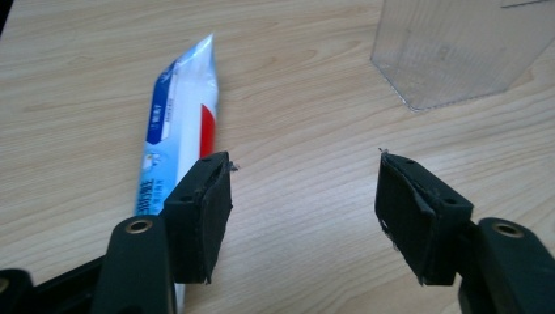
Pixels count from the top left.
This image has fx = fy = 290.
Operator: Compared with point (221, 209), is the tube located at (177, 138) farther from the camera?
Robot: Yes.
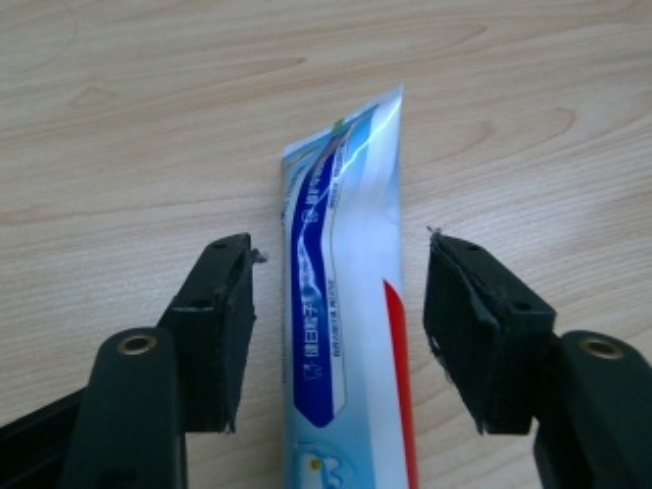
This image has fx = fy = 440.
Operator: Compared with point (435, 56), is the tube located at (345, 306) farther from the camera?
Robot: No.
